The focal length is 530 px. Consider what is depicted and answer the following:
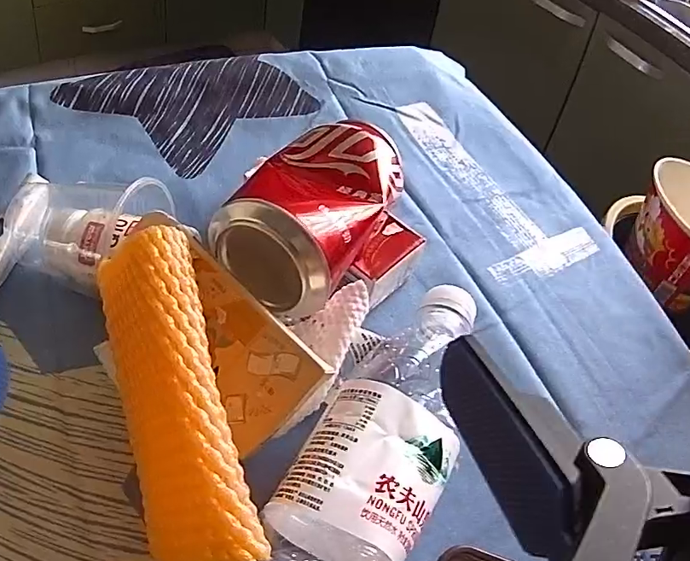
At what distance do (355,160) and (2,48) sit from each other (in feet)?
5.62

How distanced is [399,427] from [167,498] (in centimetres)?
9.7

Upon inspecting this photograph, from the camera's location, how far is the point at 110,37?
1550 mm

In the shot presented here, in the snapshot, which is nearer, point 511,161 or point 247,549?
point 247,549

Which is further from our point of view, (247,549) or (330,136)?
(330,136)

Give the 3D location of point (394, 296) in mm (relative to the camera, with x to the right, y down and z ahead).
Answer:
(31, 11, 332)

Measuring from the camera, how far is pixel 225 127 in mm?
401

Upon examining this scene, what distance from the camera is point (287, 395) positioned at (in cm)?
21.3

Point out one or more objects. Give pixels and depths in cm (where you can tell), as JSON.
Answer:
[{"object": "paper cup", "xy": [689, 235]}, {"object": "red can", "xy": [314, 209], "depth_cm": 23.2}, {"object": "clear plastic cup", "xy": [92, 235]}, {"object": "crushed water bottle", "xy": [365, 457]}, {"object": "orange foam sleeve", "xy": [182, 397], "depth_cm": 17.5}]

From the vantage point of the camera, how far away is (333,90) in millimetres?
449

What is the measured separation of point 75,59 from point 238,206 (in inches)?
68.57

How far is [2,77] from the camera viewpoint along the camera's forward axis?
1.43 metres

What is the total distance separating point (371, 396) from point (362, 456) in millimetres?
28

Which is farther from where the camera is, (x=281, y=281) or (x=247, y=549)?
(x=281, y=281)

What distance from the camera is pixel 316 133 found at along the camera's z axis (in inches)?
11.10

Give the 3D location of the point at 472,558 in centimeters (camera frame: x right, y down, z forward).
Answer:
(6.5, 13.0, 21.7)

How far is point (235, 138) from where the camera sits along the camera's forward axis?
0.40 m

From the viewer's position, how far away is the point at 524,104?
99.7 cm
